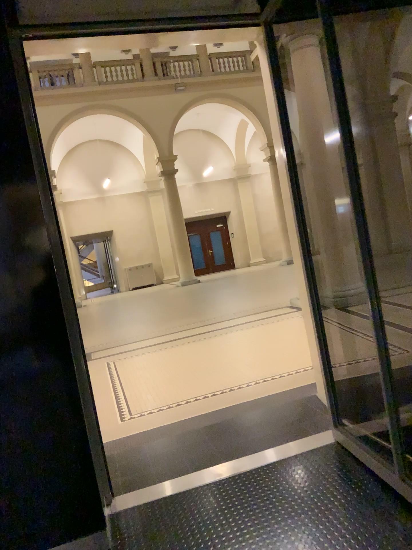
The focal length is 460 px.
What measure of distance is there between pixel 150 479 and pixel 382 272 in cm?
170

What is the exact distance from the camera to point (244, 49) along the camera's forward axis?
3.11 metres

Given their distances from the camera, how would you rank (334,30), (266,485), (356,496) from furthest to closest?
(266,485), (356,496), (334,30)

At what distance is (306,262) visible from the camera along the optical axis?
275 cm

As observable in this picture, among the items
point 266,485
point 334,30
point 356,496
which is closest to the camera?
point 334,30

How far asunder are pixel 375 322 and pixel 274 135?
127 centimetres

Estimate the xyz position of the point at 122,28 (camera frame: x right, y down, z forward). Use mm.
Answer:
(-443, -1289, 2445)

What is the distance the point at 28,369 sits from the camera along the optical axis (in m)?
1.99

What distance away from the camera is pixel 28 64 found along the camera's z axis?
275cm

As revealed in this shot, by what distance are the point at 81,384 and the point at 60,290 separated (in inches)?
20.5

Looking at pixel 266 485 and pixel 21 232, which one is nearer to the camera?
pixel 21 232

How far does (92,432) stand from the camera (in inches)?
84.4

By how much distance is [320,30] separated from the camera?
1998 mm

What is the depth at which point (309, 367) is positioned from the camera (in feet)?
13.5

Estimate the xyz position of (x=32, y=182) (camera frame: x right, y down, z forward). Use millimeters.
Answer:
(-770, -384, 2035)

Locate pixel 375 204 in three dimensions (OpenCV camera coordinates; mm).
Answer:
(768, -292, 2057)

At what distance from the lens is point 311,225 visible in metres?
2.74

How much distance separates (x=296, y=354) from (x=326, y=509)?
2.52 metres

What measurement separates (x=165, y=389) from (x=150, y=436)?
111cm

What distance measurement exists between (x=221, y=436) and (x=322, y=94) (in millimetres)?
2183

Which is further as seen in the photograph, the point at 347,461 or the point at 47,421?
the point at 347,461

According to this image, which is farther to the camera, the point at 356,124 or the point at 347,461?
the point at 347,461

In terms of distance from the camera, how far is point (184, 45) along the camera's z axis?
2.92 meters
